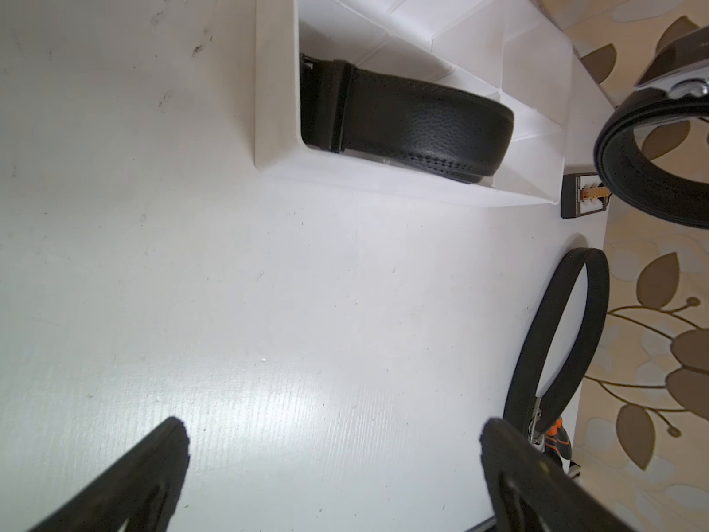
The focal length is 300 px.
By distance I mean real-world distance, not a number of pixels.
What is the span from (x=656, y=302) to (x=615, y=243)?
13.4 centimetres

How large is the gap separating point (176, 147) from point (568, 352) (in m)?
0.69

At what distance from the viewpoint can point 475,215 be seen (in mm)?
380

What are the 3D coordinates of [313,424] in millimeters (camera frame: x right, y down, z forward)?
(-38, 132, 262)

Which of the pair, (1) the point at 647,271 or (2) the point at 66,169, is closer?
(2) the point at 66,169

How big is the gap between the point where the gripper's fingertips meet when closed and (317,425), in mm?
191

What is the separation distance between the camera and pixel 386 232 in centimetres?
29.5

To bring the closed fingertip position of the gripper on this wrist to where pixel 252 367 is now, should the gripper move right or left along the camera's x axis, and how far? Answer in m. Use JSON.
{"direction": "left", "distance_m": 0.073}

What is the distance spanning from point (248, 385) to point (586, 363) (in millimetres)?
604

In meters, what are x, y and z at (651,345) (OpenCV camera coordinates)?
(0.591, 0.148, 0.636)

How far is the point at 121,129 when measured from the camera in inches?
6.54

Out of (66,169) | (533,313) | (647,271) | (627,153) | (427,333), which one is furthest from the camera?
(647,271)

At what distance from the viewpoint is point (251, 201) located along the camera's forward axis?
8.44 inches

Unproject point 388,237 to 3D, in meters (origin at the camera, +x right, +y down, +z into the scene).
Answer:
(0.033, -0.026, 0.297)

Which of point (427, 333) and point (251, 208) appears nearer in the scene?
point (251, 208)

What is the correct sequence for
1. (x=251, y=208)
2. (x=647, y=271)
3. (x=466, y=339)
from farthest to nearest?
(x=647, y=271)
(x=466, y=339)
(x=251, y=208)

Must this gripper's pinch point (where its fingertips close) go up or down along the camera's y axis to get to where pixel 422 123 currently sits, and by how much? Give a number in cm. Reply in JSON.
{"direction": "up", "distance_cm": 12.2}

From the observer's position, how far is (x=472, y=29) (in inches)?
10.58

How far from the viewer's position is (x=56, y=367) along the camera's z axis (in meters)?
0.16

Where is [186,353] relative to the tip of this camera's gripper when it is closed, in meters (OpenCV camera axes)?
(-0.109, 0.006, 0.101)

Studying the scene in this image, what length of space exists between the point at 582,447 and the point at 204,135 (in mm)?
906

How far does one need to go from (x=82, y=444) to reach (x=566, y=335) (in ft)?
2.25

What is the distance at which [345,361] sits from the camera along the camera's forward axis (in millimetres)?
278

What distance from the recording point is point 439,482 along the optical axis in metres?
0.38

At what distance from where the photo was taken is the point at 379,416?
1.018 feet

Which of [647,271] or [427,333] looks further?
[647,271]

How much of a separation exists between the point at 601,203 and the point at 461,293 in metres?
0.40
